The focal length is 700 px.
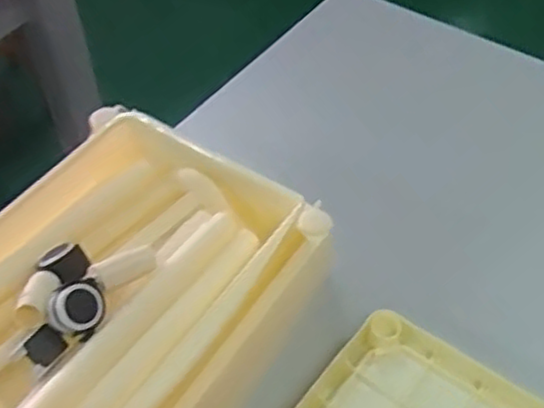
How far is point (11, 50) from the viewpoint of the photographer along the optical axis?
1.792 metres

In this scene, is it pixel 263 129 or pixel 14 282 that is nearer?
pixel 14 282

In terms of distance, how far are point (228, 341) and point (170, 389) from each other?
0.075m

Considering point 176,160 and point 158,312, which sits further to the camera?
point 176,160

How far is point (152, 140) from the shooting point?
2.603 ft

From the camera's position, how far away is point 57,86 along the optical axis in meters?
1.950

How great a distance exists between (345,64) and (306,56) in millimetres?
60

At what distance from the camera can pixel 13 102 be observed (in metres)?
1.945

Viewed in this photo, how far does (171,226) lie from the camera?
726mm

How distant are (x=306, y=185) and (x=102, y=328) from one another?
0.504 metres

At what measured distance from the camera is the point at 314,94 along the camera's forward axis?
1052 millimetres

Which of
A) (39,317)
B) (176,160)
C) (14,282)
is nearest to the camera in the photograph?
(39,317)

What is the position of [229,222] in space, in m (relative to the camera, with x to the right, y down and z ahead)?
(-0.044, 0.019, 0.721)

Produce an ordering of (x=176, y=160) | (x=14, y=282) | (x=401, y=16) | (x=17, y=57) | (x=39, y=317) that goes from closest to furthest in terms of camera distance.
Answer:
(x=39, y=317) < (x=14, y=282) < (x=176, y=160) < (x=401, y=16) < (x=17, y=57)

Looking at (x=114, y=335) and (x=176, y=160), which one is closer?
(x=114, y=335)

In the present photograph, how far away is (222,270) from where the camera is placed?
673 mm

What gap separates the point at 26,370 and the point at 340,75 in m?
0.629

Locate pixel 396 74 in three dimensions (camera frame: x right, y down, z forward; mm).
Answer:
(181, -188, 1027)

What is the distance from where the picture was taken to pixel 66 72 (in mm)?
1926

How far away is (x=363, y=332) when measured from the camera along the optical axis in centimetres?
73.8

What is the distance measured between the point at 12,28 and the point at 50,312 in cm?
123.8

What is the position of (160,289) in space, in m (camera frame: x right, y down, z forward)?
(-0.105, 0.080, 0.659)

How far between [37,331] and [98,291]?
0.062 meters
